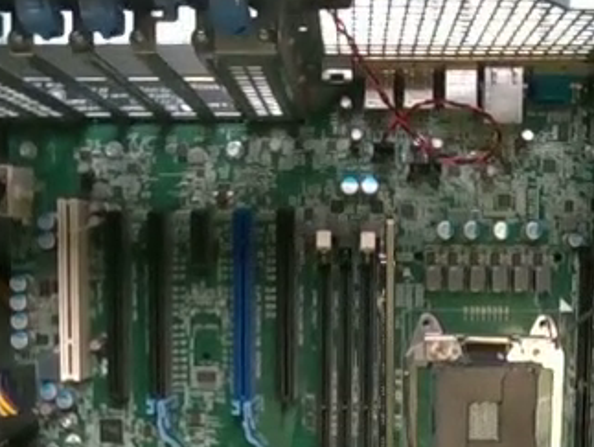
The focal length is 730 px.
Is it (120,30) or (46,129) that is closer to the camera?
(120,30)

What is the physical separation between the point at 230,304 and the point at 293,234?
4.6 centimetres

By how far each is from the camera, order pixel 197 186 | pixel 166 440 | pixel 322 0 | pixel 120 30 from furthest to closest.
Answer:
pixel 197 186 → pixel 166 440 → pixel 120 30 → pixel 322 0

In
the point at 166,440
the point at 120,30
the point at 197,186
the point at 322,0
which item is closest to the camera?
the point at 322,0

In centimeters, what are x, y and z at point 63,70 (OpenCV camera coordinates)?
(-8.6, -5.5, 27.9)

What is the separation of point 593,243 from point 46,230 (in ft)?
0.846

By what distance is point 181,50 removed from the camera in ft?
0.848

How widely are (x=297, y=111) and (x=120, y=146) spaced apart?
0.091 m

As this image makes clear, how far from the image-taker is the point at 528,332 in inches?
13.43

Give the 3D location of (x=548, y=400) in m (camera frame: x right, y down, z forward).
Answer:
(0.122, 0.085, 0.337)

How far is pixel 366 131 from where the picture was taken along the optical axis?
0.353 metres

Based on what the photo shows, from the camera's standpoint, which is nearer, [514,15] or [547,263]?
[514,15]

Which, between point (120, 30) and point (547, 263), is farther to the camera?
point (547, 263)

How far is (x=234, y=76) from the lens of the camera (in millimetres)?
276

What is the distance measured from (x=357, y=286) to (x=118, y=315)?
11.6 centimetres

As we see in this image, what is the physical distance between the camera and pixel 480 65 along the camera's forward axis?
32.1 centimetres

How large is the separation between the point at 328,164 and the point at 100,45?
0.434ft

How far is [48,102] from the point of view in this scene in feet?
1.081

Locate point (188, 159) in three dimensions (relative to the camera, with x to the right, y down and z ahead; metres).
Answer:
(-0.052, -0.030, 0.359)

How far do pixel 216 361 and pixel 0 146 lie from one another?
14.9 cm

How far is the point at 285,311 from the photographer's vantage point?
13.77 inches

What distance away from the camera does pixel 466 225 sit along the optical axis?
0.339 meters

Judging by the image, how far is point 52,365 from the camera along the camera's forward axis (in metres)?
0.357
